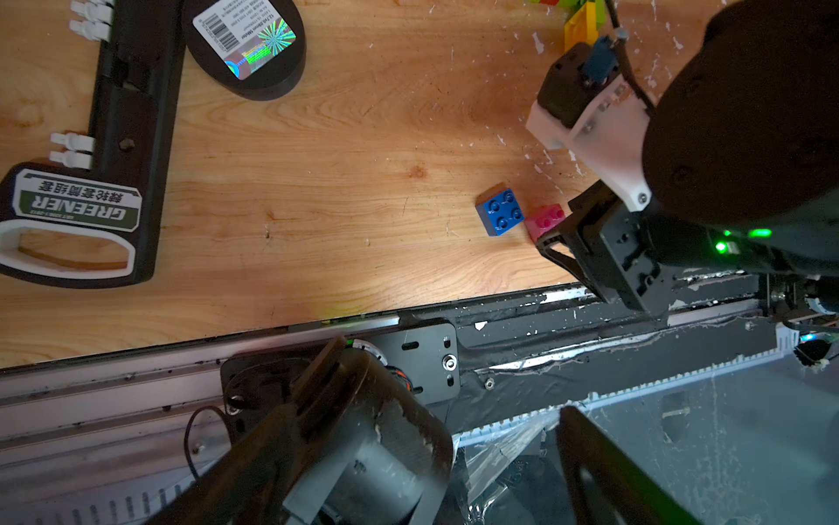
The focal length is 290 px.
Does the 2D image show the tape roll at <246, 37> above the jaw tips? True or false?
true
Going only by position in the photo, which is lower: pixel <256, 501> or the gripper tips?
pixel <256, 501>
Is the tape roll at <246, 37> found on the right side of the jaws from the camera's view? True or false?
false
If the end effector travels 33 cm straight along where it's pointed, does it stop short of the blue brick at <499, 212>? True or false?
false
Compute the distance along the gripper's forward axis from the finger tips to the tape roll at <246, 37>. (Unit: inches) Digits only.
7.8
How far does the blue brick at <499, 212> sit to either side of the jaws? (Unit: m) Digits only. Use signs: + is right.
0.070
